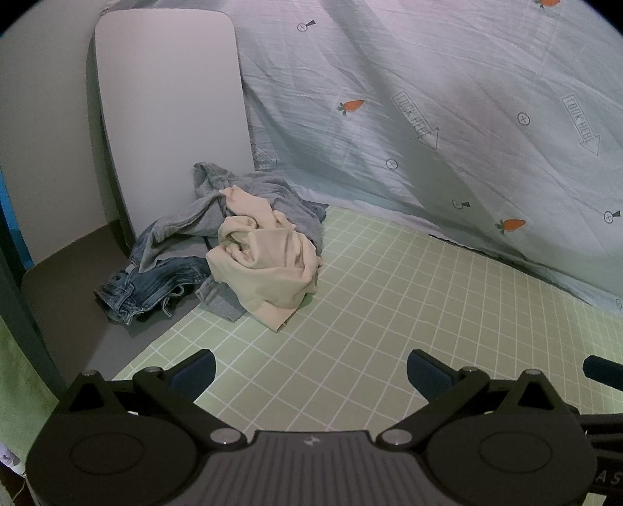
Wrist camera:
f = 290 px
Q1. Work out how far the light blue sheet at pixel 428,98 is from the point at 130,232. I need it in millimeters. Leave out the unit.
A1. 689

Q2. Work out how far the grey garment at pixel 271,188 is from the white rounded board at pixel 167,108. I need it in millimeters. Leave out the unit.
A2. 306

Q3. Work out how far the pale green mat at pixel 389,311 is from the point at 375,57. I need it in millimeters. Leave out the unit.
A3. 558

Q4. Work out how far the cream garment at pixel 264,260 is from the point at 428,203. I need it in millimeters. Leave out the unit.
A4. 461

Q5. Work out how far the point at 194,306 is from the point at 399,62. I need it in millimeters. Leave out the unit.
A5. 650

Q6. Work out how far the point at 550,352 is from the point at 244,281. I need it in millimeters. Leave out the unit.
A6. 549

